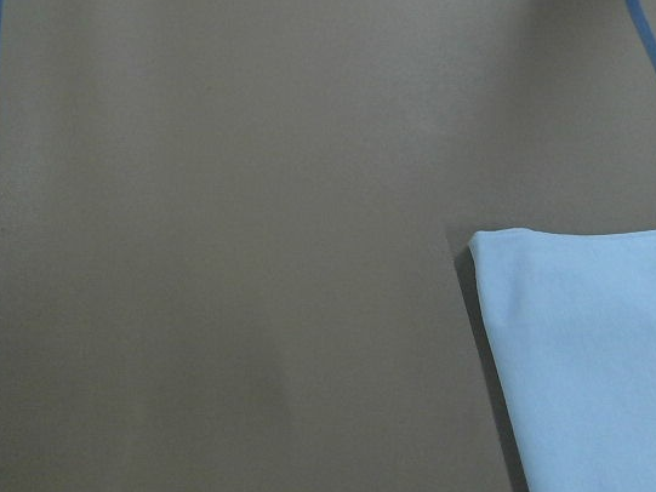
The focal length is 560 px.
1. Can you tell how far the point at 230,223 is from the camera?
290 millimeters
2. Which is the more distant of the point at 43,354 and the point at 398,130?
the point at 398,130
3. how far away is the point at 91,40 from the camera in this shot
325 millimeters
4. How much distance separates the camera from the point at 599,278?
293 millimeters
5. From this vantage point, how far off is the point at 394,189?
304 millimeters
6. How far is the point at 269,107 from where the picture was taken?
318 millimeters
